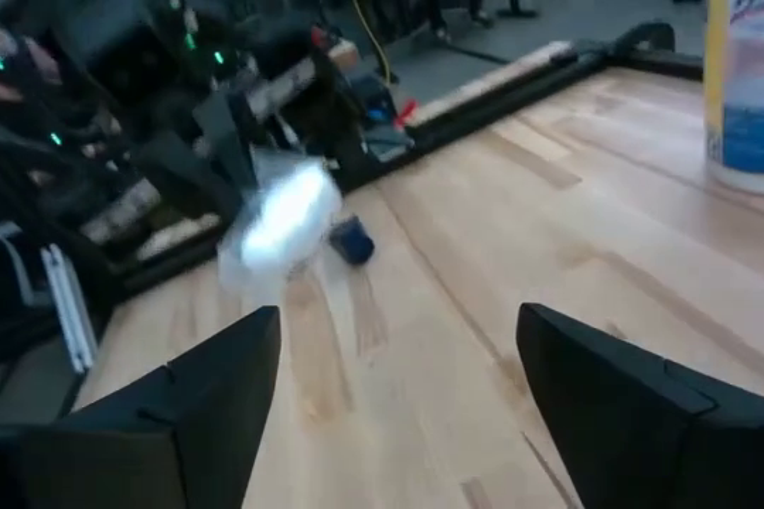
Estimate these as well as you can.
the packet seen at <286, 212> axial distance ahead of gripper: 0.106 m
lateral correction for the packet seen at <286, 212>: Left 0.046 m
